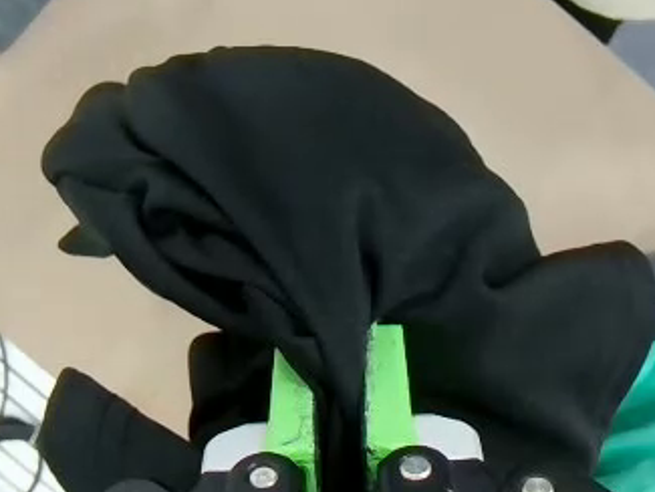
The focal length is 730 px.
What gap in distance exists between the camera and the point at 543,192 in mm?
692

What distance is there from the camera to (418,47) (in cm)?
68.1

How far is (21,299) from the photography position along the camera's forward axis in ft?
2.165

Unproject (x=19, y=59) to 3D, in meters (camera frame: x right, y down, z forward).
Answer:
(-0.301, -0.178, 0.657)

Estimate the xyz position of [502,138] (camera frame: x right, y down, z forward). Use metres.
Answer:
(0.168, -0.103, 0.688)

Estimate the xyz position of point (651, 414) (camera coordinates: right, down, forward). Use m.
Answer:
(0.251, 0.133, 0.525)

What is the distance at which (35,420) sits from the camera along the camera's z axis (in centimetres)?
79.7

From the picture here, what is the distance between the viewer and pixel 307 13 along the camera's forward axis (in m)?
0.673

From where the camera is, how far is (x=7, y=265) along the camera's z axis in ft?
2.161

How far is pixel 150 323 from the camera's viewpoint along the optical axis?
0.669 metres

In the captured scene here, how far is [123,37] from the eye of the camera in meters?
0.663

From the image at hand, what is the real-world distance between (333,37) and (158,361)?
34.5cm

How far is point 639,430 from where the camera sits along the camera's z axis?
0.505 meters
